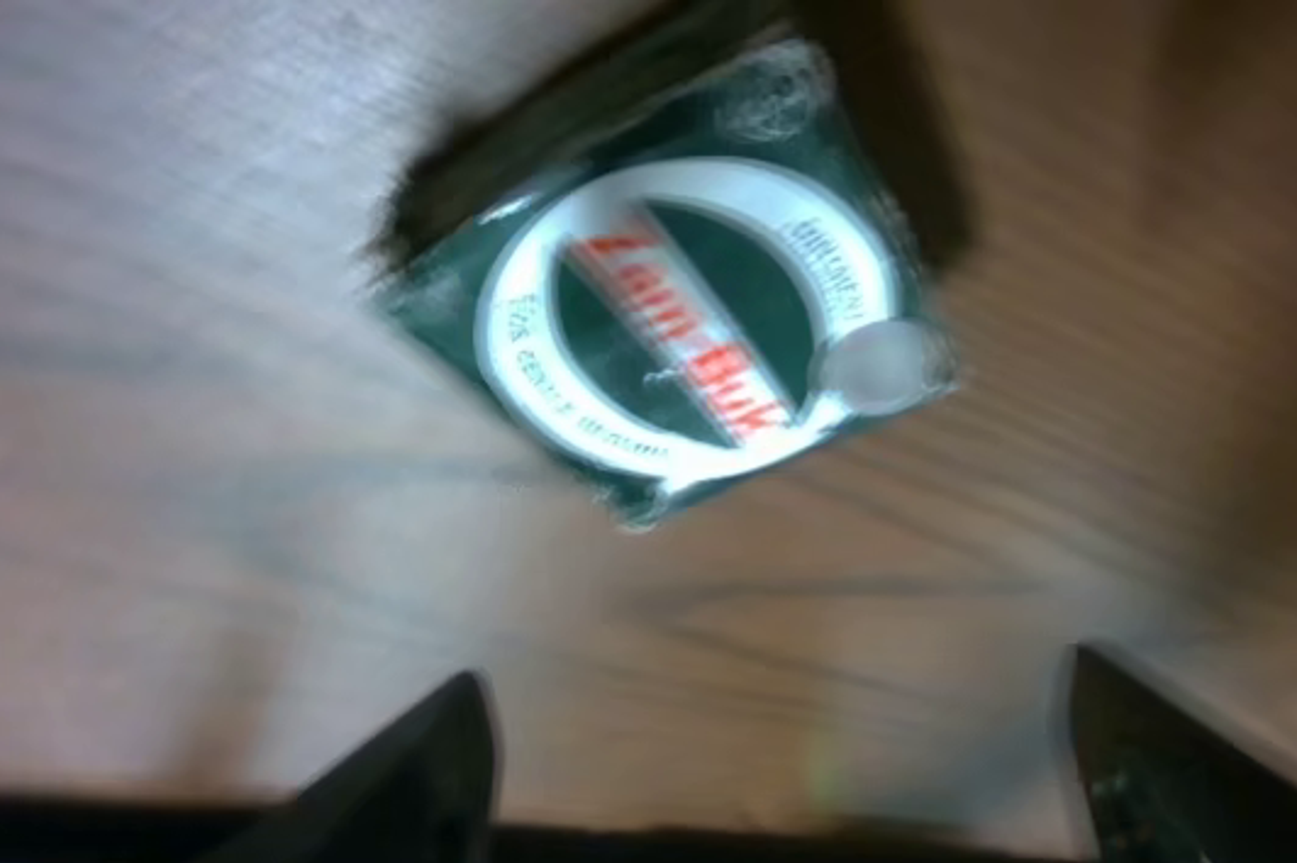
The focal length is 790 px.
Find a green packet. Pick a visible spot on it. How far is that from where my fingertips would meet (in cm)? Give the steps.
Where the fingertips would meet: at (756, 726), depth: about 9.5 cm
Green packet: at (659, 281), depth: about 10.0 cm
Forward = object depth - fingertip depth = 10.0 - 9.5 = 0.5 cm
Right of the fingertips: about -1.2 cm
Down from the fingertips: about -5.4 cm
Straight-line distance = sqrt(forward^2 + right^2 + down^2) = sqrt(0.5^2 + (-1.2)^2 + (-5.4)^2) = 5.6 cm
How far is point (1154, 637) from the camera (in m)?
0.25
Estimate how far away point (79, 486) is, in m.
0.15
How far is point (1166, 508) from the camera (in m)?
0.20
